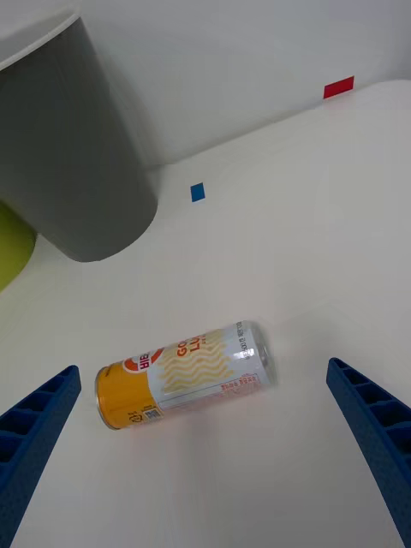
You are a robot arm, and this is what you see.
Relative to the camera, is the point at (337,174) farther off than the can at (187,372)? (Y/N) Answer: Y.
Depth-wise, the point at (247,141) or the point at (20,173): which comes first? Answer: The point at (20,173).
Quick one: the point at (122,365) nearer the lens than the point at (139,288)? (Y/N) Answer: Y.
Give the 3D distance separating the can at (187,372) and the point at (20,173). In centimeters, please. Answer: Roughly 25.5 cm.
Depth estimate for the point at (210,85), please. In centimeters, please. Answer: Roughly 47.3 cm.
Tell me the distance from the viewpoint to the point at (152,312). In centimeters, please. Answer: Roughly 35.8 cm.
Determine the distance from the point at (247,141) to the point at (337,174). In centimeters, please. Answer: Roughly 16.7 cm.
